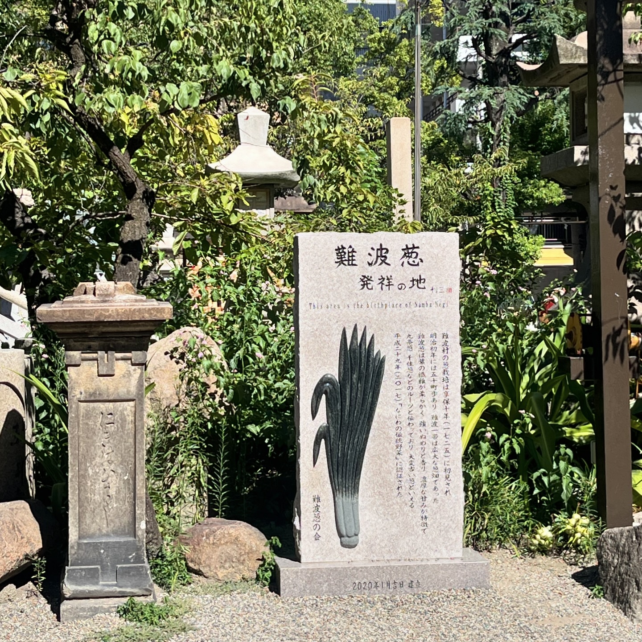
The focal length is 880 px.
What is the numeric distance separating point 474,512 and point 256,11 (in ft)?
10.3

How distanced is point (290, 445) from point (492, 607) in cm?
163

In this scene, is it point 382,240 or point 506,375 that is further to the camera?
point 506,375

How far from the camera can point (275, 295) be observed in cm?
600

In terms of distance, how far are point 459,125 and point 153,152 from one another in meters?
15.8

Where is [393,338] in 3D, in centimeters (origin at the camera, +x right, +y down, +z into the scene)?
(37, 9, 457)

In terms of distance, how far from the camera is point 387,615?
413 centimetres

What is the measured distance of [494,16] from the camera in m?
21.7

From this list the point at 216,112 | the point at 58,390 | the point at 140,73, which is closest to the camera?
the point at 140,73

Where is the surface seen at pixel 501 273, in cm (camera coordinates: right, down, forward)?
(127, -33, 622)

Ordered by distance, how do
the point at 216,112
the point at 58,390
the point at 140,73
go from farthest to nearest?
the point at 216,112, the point at 58,390, the point at 140,73

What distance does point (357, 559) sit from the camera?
4.52 meters

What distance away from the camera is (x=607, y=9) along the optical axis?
471cm

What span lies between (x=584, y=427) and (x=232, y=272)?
2.75 m

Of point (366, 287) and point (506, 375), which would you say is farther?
point (506, 375)

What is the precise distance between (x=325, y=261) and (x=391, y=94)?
1985 centimetres

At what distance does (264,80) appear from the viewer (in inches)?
204

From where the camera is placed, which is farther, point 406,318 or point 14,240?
point 14,240

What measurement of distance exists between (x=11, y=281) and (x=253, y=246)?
1803 millimetres

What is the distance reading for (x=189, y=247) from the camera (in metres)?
5.77

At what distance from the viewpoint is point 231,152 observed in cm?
1027

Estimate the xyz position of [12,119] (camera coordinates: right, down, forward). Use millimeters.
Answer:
(-1596, -1041, 4555)

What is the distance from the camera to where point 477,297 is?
235 inches
